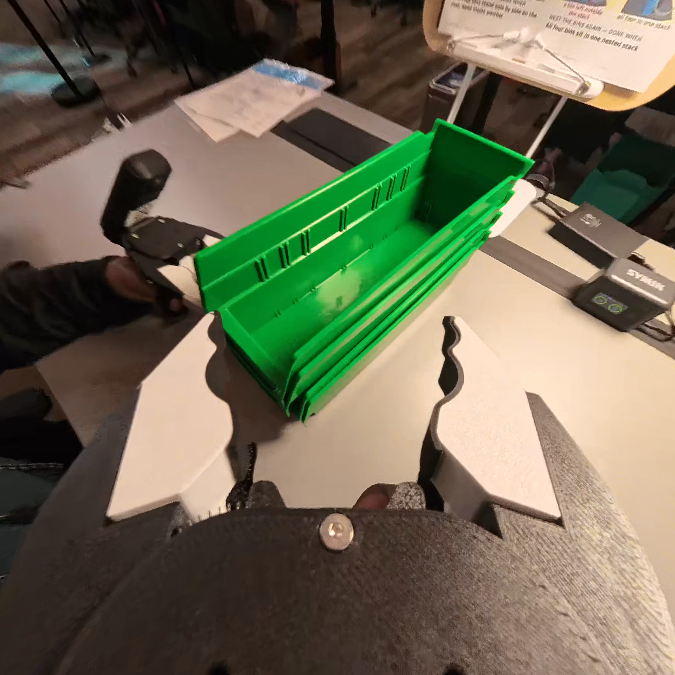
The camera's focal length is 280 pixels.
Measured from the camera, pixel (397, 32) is 2876 mm away.
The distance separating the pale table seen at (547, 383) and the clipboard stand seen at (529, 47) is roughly 429 mm.
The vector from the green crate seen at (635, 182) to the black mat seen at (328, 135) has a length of 1639 mm.
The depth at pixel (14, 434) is 343 mm.
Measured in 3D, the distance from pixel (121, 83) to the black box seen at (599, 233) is 3844 mm.
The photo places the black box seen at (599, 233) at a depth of 412 mm.
